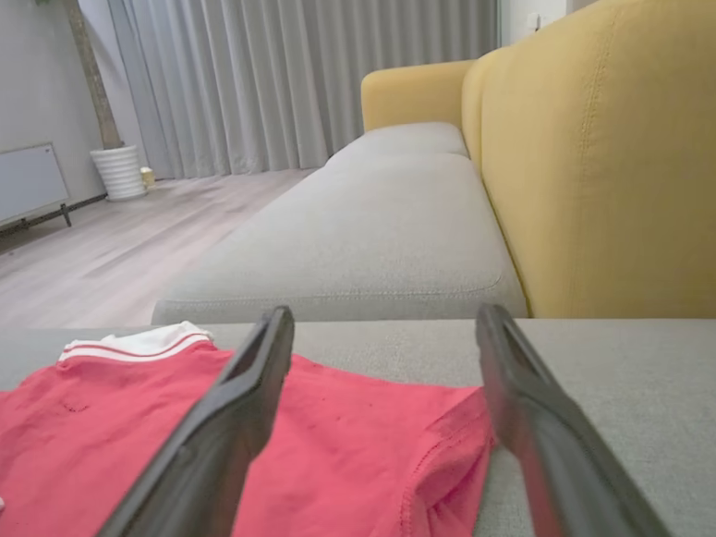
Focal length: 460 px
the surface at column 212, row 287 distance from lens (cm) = 68.4
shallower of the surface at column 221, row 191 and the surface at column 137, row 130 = surface at column 221, row 191
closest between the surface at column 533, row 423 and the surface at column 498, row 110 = surface at column 533, row 423
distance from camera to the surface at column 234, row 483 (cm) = 7.6
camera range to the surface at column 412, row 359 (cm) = 37.5
